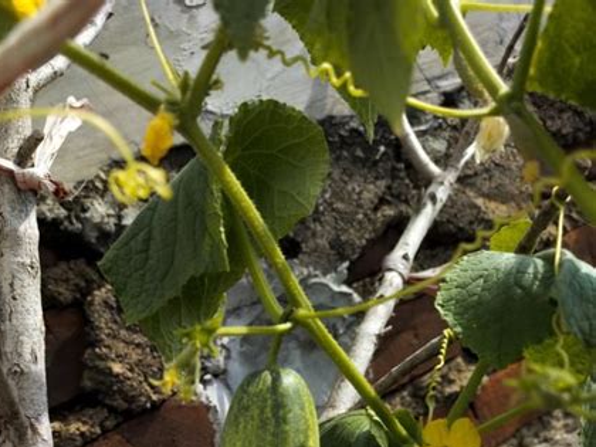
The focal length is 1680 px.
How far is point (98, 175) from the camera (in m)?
1.015
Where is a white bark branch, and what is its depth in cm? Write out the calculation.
Pixel: (396, 278)
Opposite edges: (325, 417), (467, 125)
Size in pixels = sqrt((467 - 325)^2 + (417 - 125)^2) = 325 px
True size: about 19.4 cm
Depth = focal length * true size / size in pixels = 1680 * 19.4 / 325 = 100.3 cm
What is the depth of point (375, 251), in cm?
112.6
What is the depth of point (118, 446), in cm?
101.6
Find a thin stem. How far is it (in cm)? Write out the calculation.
Pixel: (290, 278)
Opposite edges: (188, 125), (409, 446)
Size in pixels = sqrt((409 - 188)^2 + (446 - 125)^2) = 390 px
True size: about 16.2 cm
Depth = focal length * true size / size in pixels = 1680 * 16.2 / 390 = 69.8 cm
